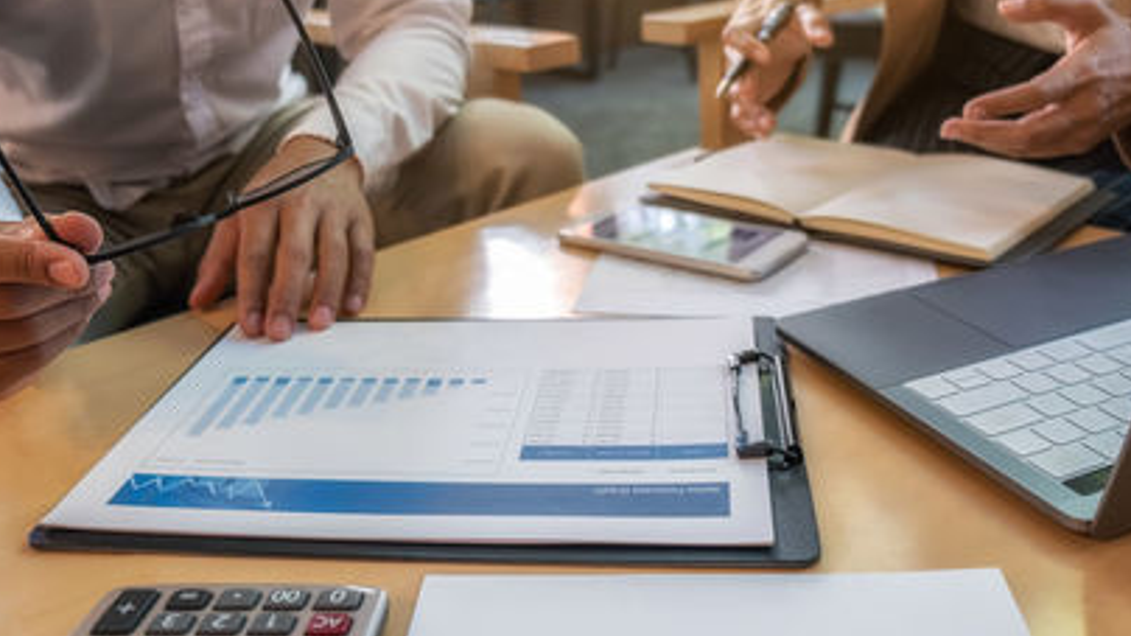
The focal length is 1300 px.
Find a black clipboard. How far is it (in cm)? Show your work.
Pixel: (785, 519)
Edges: (34, 547), (807, 486)
Span in the image = √((807 - 34)² + (547 - 486)²) = 775 px
Physical span ≈ 27.3 cm
Distance from the camera = focal length · physical span / span in the image = 1300 · 27.3 / 775 = 45.8 cm
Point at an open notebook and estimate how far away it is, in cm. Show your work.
Pixel: (891, 197)
Edges: (662, 175), (1098, 208)
Span in the image = √((1098 - 662)² + (208 - 175)²) = 437 px
Physical span ≈ 24.9 cm
Distance from the camera = focal length · physical span / span in the image = 1300 · 24.9 / 437 = 74.1 cm
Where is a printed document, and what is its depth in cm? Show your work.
Pixel: (446, 438)
Edges: (43, 522), (760, 427)
Span in the image = √((760 - 43)² + (522 - 427)²) = 723 px
Physical span ≈ 28.4 cm
Distance from the camera = focal length · physical span / span in the image = 1300 · 28.4 / 723 = 51.1 cm
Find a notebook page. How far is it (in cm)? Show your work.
Pixel: (956, 203)
Edges: (804, 217), (1090, 191)
Span in the image = √((1090 - 804)² + (217 - 191)²) = 287 px
Physical span ≈ 15.8 cm
Distance from the camera = focal length · physical span / span in the image = 1300 · 15.8 / 287 = 71.6 cm
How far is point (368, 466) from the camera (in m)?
0.498
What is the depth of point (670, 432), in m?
0.505
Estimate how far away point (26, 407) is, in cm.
57.5
